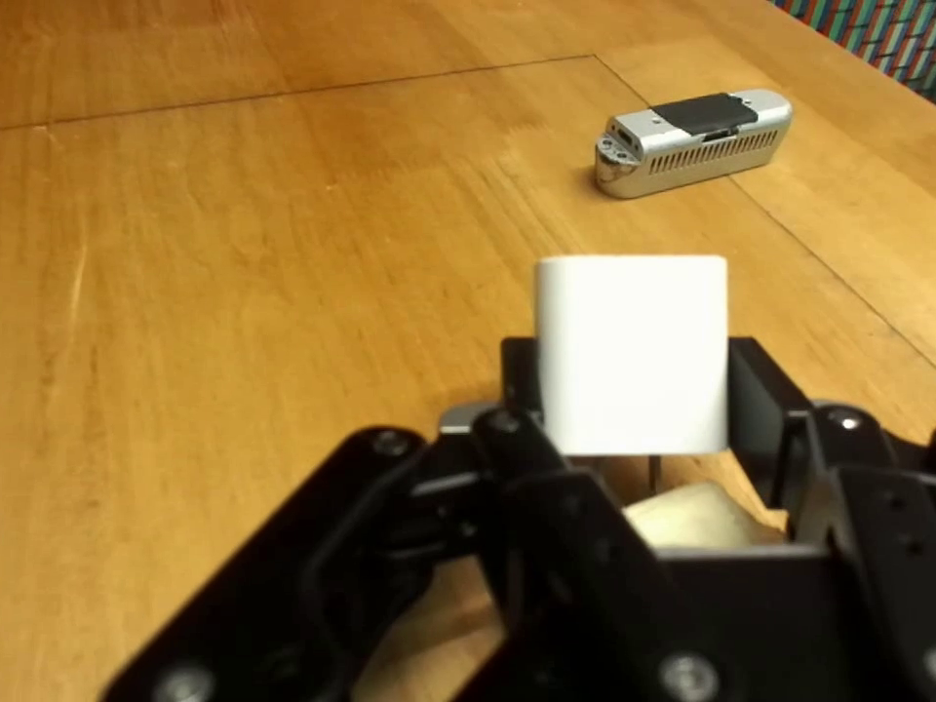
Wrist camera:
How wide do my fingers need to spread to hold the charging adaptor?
A grasp on the charging adaptor requires a jaw opening of about 1.6 inches.
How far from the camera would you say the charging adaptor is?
Measured from the camera, the charging adaptor is 5.9 inches away.
